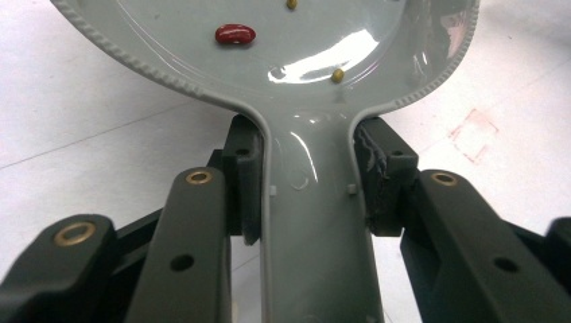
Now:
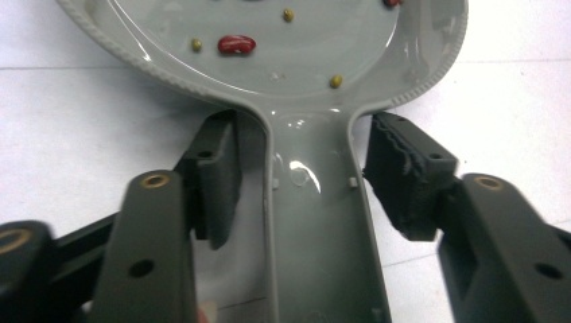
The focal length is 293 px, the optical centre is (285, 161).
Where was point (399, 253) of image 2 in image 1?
hidden
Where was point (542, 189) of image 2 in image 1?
hidden
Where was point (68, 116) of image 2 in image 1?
out of view
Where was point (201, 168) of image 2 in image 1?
on the gripper
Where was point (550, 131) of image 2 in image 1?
hidden
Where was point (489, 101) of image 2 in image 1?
hidden
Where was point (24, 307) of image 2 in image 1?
on the gripper
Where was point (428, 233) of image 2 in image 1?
on the gripper
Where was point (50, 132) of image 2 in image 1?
out of view
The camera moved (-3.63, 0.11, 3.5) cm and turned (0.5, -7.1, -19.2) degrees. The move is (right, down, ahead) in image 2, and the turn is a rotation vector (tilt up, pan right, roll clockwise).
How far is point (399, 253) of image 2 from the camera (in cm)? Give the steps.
In image 1: hidden, so can't triangulate
Depth by eye ≈ 11.6 cm
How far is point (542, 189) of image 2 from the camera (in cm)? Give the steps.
In image 1: hidden, so can't triangulate
Depth by eye ≈ 14.4 cm
